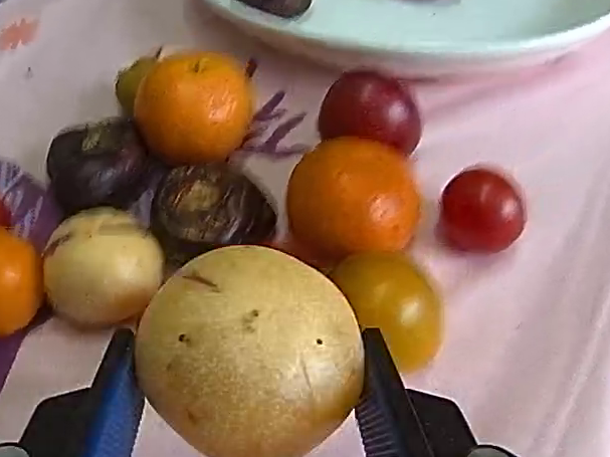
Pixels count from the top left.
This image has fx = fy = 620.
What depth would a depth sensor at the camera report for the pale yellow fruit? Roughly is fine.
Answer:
10 cm
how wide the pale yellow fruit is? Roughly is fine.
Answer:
4 cm
